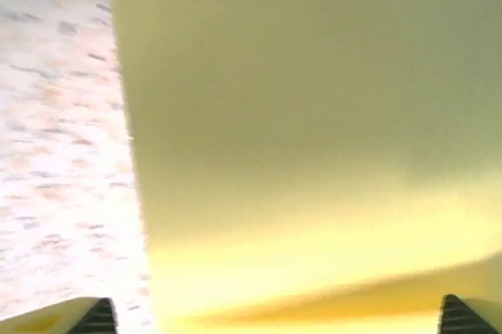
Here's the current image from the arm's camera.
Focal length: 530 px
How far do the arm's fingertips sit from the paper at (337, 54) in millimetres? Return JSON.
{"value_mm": 68}
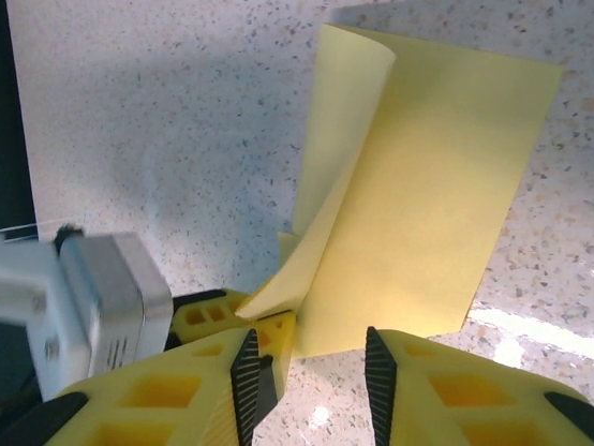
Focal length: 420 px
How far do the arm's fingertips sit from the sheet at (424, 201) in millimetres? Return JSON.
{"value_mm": 86}
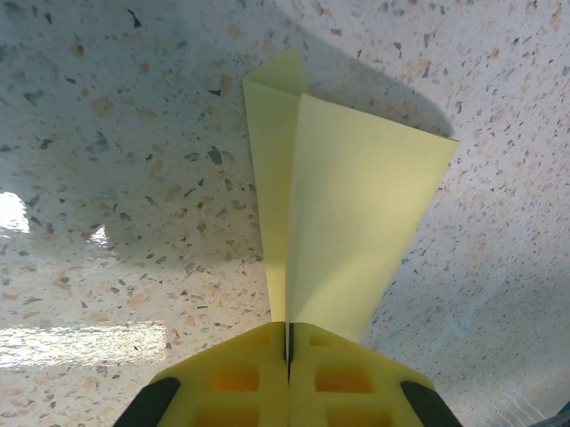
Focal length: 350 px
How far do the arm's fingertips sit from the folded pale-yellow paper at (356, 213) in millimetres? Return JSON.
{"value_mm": 49}
